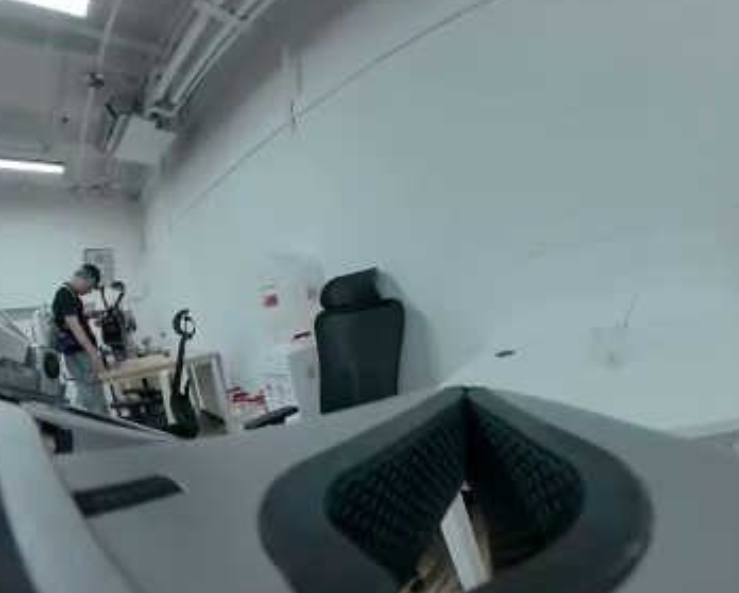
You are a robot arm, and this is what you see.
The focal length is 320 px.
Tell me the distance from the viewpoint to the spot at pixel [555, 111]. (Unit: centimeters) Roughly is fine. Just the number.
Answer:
85
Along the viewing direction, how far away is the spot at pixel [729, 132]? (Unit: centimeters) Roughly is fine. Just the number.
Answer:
47
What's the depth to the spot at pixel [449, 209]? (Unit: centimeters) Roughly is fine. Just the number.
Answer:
121
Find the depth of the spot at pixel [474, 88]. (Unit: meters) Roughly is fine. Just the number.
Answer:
1.05
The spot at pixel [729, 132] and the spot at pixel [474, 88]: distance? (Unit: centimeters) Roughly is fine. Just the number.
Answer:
95
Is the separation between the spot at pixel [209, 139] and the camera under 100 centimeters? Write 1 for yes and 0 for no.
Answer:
0
